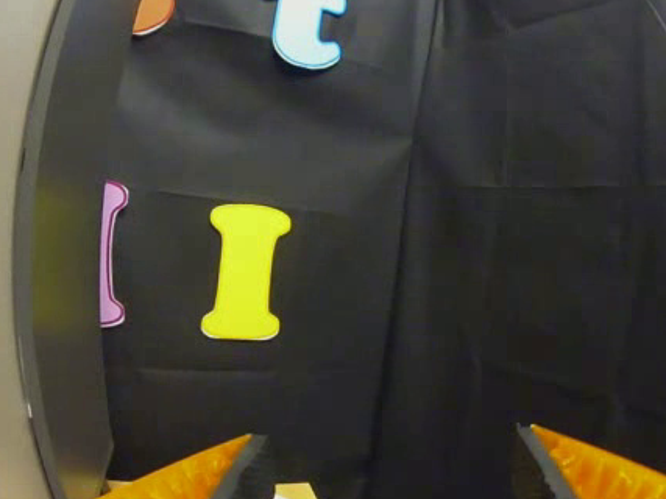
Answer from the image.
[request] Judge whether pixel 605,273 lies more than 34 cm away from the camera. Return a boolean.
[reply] True
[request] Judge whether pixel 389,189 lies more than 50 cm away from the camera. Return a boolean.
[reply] True
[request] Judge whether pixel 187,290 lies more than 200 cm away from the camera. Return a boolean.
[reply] False
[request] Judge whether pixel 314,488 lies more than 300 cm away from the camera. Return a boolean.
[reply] False
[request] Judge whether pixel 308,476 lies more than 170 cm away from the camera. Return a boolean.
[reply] False
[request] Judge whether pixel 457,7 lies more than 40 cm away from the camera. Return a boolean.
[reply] True
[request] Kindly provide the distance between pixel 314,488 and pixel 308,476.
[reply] 5.7 cm
